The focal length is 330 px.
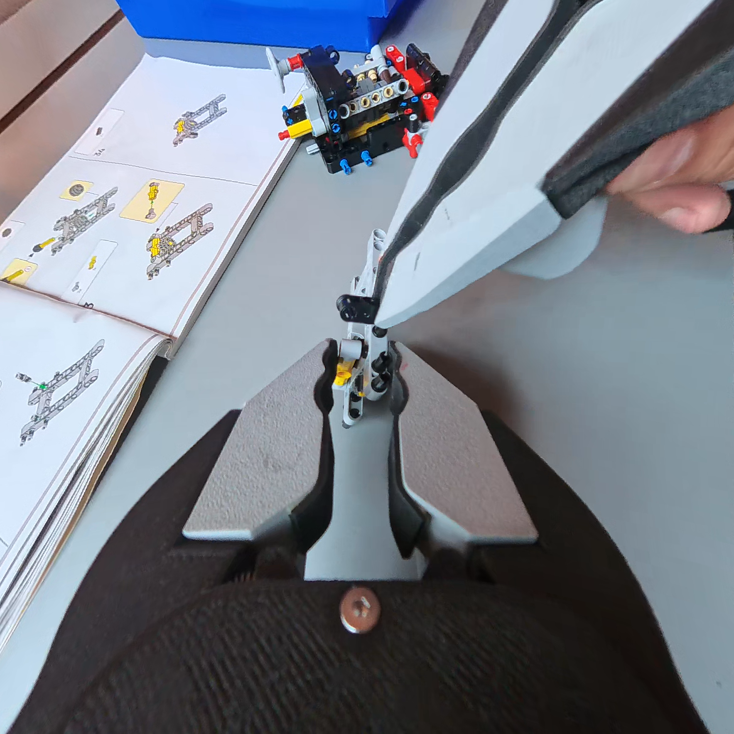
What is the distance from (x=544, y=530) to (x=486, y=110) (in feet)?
0.356

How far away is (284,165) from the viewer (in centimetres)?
25.2

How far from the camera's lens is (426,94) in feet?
0.742

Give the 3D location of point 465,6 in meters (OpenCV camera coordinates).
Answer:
(0.088, -0.325, 0.314)

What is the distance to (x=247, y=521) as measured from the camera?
0.064m

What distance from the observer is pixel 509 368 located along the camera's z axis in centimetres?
17.2

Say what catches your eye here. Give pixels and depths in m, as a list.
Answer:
- blue box [258, 12]: 0.302 m
- small black connector [355, 308]: 0.123 m
- open instruction booklet [116, 202]: 0.251 m
- grey table [569, 452]: 0.153 m

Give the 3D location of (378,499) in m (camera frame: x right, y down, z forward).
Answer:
(0.005, 0.061, 0.153)

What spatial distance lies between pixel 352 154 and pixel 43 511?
27.3cm

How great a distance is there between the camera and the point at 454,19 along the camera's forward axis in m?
0.308

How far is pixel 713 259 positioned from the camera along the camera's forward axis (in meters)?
0.185

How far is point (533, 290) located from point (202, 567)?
19.5 cm

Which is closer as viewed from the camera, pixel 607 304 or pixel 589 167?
pixel 589 167

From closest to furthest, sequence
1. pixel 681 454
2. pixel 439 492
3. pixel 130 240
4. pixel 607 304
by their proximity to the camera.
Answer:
pixel 439 492 < pixel 681 454 < pixel 607 304 < pixel 130 240

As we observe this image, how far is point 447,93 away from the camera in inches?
4.44

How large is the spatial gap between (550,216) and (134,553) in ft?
0.372

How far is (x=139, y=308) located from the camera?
0.684 ft

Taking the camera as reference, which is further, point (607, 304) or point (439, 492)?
point (607, 304)
